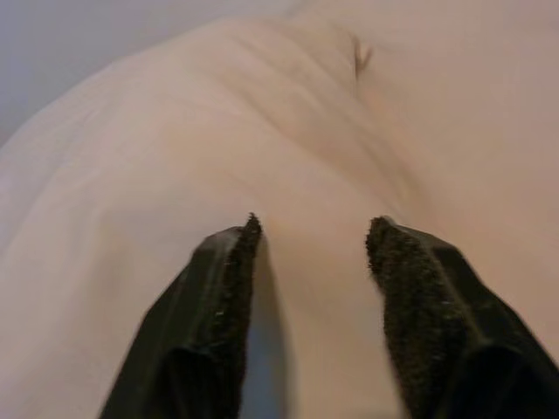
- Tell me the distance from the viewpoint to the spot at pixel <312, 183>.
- Depth: 13.1 centimetres.
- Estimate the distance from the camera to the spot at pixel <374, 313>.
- Maybe 9.8 centimetres.
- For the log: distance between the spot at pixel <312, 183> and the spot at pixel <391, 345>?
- That's roughly 6.3 centimetres.
